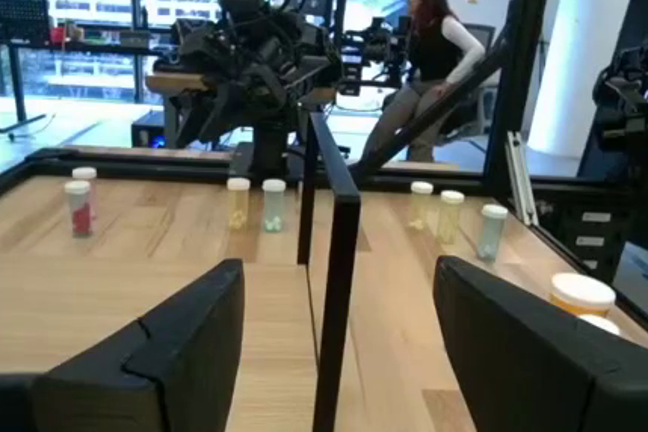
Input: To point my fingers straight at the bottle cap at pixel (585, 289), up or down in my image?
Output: down
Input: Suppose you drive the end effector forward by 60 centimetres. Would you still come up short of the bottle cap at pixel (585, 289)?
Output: no
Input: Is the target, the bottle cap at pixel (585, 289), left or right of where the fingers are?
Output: right
